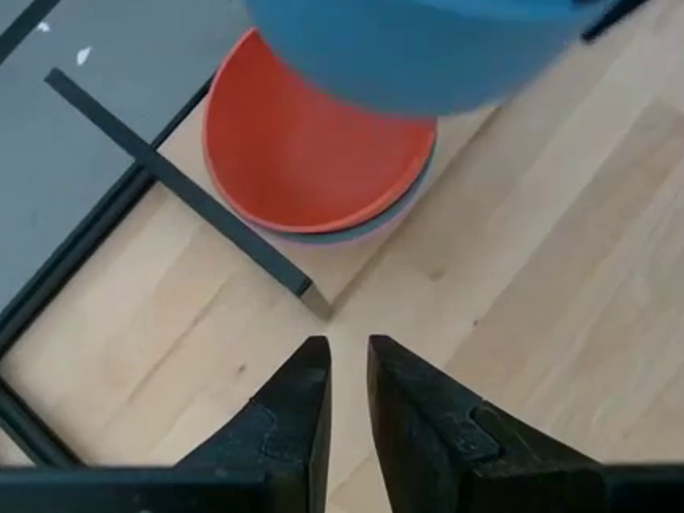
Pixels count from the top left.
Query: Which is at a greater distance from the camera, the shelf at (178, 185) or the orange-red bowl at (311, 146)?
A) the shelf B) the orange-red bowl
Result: B) the orange-red bowl
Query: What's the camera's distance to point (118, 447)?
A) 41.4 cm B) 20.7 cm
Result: A) 41.4 cm
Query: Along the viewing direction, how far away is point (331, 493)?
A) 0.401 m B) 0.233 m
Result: A) 0.401 m
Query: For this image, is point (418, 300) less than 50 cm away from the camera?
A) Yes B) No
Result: A) Yes
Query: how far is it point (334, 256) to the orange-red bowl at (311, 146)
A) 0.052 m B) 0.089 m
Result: B) 0.089 m
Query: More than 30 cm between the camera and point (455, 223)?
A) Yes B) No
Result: A) Yes
